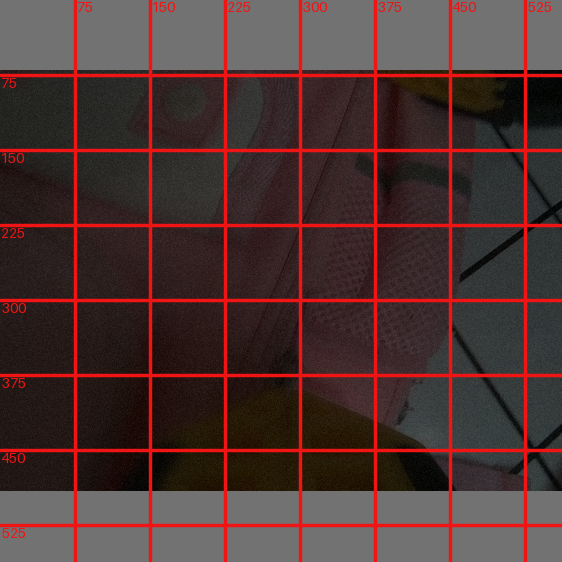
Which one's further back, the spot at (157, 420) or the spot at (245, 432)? The spot at (157, 420)
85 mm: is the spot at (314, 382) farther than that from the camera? Yes
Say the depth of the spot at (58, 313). About 96 mm
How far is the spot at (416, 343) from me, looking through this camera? About 127 mm
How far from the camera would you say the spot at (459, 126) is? About 149 mm
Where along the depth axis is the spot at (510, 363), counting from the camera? About 192 mm
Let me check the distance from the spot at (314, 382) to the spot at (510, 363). About 134 mm
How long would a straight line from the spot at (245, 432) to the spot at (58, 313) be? About 64 mm
